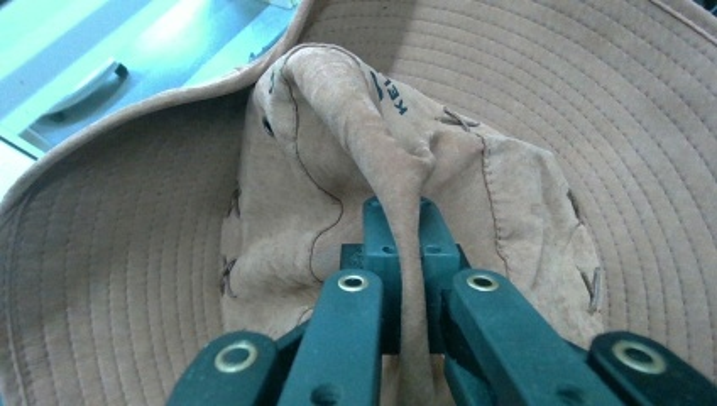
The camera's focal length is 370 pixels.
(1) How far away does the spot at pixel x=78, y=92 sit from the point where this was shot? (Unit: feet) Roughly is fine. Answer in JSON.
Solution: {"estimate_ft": 5}
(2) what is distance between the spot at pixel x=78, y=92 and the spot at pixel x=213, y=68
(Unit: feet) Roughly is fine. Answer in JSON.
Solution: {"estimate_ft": 2}
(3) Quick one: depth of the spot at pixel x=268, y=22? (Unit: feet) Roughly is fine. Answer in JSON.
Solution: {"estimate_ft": 6}
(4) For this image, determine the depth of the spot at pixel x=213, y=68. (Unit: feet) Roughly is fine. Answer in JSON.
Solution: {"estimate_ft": 5}
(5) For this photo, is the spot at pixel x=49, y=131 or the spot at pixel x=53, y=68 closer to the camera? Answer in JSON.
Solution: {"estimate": "spot at pixel x=53, y=68"}
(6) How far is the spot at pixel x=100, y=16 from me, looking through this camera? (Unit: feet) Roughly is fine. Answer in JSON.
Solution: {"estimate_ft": 4}
